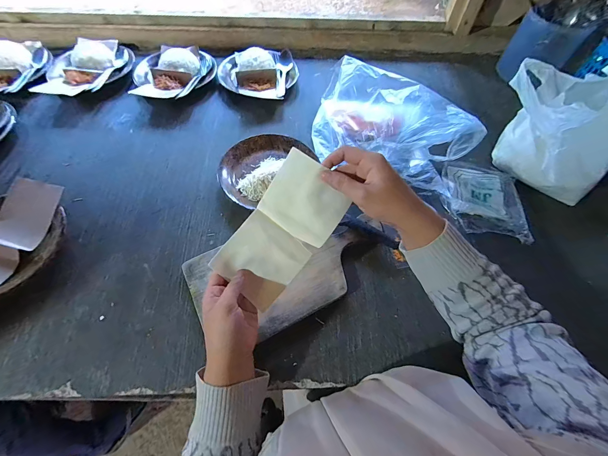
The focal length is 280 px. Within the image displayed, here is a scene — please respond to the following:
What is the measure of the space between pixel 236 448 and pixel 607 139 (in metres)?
0.694

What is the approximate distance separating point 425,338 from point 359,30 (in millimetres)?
763

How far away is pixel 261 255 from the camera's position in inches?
14.61

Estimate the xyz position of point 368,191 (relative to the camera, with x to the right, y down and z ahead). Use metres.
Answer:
(0.068, -0.039, 0.297)

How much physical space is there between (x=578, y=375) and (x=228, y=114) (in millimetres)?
678

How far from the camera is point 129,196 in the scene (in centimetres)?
51.3

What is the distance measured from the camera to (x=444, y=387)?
275mm

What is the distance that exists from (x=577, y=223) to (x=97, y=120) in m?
1.014

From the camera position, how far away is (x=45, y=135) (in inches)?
22.86

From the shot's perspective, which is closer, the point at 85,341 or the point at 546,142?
the point at 85,341

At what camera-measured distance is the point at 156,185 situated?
527 mm

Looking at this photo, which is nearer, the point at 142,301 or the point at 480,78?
the point at 142,301

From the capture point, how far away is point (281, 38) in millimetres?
758

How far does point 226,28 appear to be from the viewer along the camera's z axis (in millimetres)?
719

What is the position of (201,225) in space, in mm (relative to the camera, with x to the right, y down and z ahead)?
(-176, -4, 484)

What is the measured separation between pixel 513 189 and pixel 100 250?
0.732 metres

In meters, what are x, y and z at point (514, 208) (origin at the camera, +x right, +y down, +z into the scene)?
(0.382, -0.036, 0.512)

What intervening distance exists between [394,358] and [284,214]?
0.248m

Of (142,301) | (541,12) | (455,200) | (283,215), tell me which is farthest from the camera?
(541,12)

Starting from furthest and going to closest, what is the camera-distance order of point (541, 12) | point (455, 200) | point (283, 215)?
point (541, 12) → point (455, 200) → point (283, 215)

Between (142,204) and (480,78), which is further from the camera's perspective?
(480,78)

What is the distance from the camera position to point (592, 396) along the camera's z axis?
0.748ft

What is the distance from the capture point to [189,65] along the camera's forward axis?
26.16 inches
